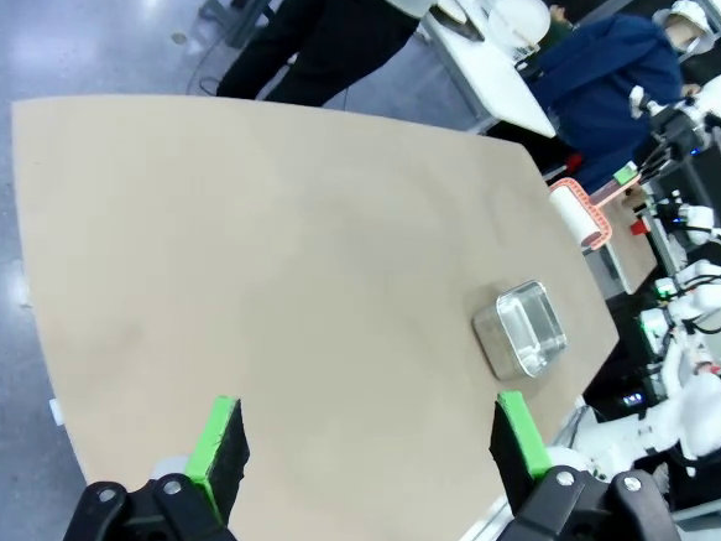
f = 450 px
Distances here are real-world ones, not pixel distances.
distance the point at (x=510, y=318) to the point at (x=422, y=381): 258 millimetres
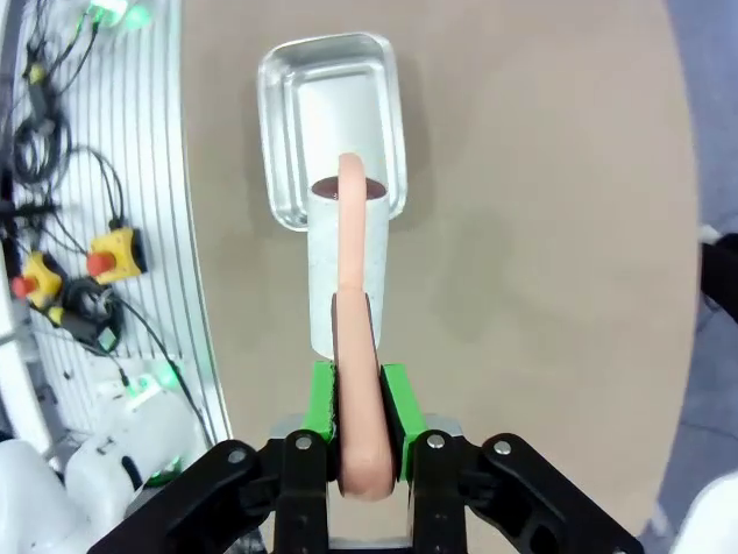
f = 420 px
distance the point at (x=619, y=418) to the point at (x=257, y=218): 497 millimetres
